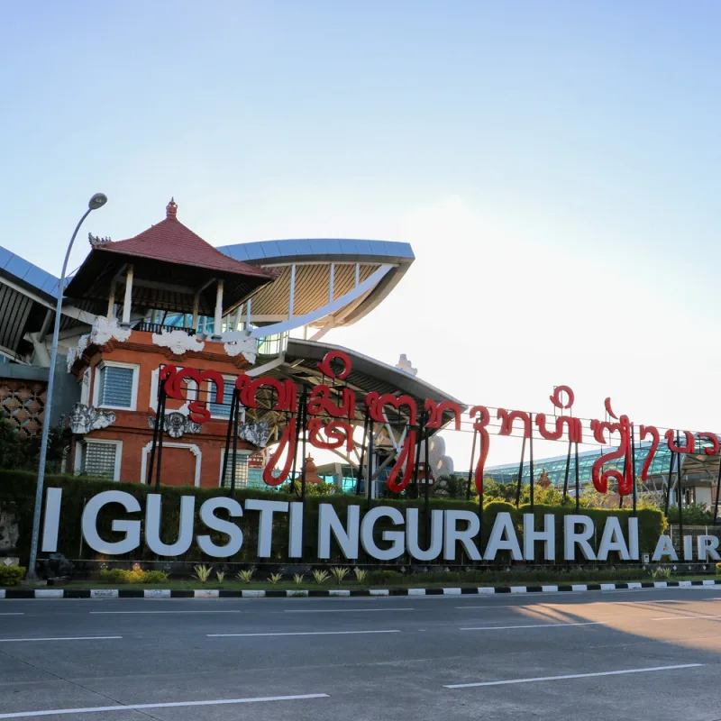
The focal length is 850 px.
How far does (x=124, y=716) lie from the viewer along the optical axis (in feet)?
20.1

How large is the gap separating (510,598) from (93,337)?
61.9ft

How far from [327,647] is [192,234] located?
28.2 metres

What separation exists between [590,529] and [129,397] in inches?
714

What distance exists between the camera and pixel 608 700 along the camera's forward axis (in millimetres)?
7270

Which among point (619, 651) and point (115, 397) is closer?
point (619, 651)

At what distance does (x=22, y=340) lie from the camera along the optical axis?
41.4m

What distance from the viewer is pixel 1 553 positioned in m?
21.8

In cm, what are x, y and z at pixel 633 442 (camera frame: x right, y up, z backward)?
(1097, -332, -3412)

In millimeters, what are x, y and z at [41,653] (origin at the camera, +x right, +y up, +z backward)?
(-3311, -3048, -8812)

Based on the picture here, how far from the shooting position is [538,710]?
22.3 ft

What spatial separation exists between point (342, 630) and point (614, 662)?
414 cm

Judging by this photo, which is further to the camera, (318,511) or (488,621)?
(318,511)

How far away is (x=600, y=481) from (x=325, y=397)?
12.4m

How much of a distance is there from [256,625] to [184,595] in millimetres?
7405

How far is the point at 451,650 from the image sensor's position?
10.3m

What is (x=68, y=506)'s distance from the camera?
75.0 ft

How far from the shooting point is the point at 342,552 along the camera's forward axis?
1047 inches

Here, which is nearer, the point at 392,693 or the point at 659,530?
the point at 392,693

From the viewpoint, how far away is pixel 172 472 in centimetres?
3222

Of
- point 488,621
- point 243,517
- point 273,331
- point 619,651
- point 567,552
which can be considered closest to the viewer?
point 619,651

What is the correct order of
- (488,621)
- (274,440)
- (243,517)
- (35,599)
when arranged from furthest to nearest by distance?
(274,440) → (243,517) → (35,599) → (488,621)

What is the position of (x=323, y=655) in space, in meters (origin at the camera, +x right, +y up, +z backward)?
(-0.42, -3.30, -9.48)
